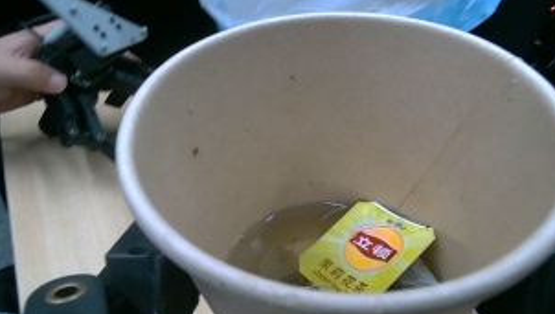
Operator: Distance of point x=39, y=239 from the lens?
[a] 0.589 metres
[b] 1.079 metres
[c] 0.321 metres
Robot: [c]
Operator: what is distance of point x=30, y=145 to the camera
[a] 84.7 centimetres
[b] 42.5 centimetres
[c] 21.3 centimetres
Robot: [b]
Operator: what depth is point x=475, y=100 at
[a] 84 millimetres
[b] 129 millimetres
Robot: [a]
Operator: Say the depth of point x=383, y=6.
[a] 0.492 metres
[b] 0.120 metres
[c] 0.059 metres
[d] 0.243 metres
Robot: [d]
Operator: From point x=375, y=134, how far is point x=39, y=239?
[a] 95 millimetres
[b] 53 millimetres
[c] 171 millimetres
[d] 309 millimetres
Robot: [d]
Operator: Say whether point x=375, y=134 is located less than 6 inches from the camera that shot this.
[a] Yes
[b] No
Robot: [a]
